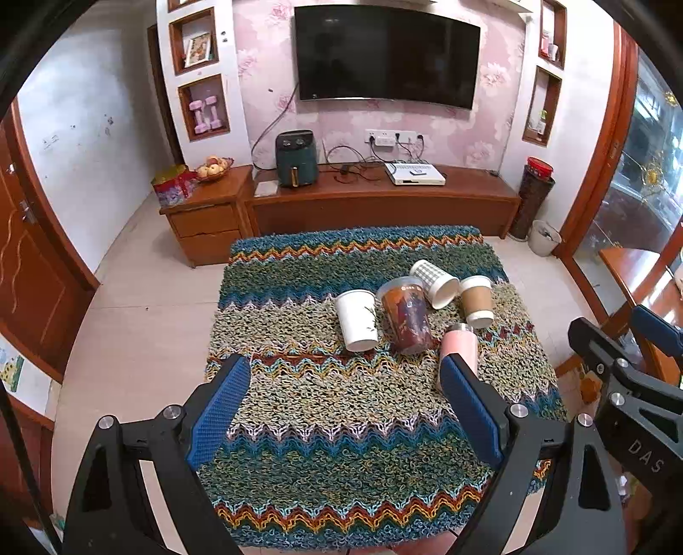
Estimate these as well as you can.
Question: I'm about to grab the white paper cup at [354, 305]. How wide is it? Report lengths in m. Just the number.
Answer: 0.06

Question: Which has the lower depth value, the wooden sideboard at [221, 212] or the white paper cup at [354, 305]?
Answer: white paper cup

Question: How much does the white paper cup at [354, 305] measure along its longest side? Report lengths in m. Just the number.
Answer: 0.10

